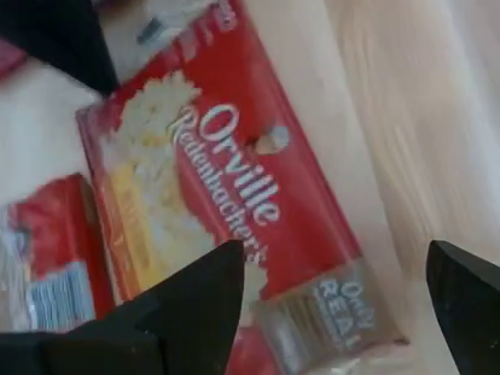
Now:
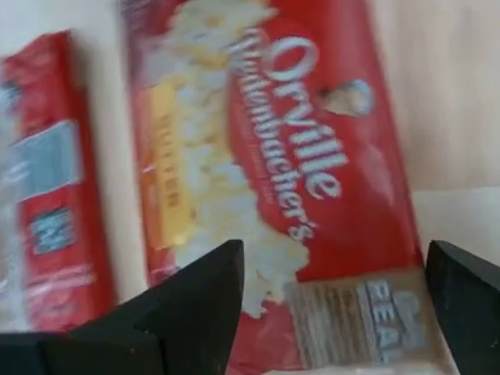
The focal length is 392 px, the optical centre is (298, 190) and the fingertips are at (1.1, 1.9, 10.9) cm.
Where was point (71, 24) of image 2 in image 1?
[76, 164]
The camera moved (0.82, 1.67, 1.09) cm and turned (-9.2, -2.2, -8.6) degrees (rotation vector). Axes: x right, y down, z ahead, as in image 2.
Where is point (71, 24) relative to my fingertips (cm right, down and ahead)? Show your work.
Match in image 1: (76, 164)
Lens distortion: small
Corrected for the turn = (76, 164) rotated by (9.2, 2.2, 8.6) degrees = (100, 68)
Disparity in y = 68 - 24 = 44 px
Pixels from centre = 68 - 190 = -122 px
Depth = (focal length * move down - pixels from centre * move ahead) / disparity = (392 * 1.67 - (-122) * 1.09) / 44 = (654.64 - (-132.98)) / 44 = 787.62 / 44 = 17.9 cm
Right of the camera ≈ -10.5 cm
Down from the camera ≈ -7.7 cm
Offset = (right, down, depth) - fingertips = (-10.5, -7.7, 17.9) - (1.1, 1.9, 10.9) = (-11.6, -9.6, 7.0) cm
Between the fingers? no
